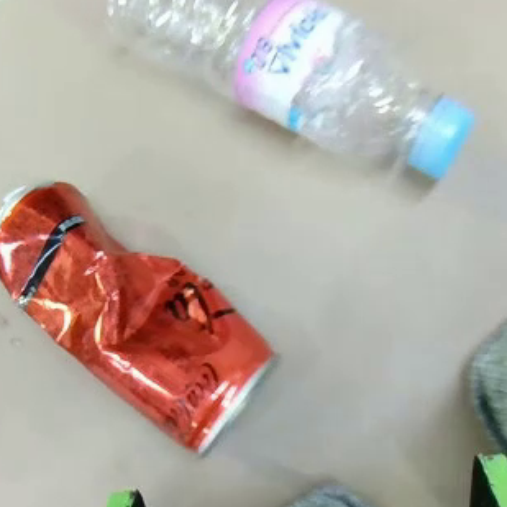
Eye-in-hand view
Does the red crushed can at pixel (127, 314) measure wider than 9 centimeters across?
no
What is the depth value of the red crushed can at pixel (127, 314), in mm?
217 millimeters
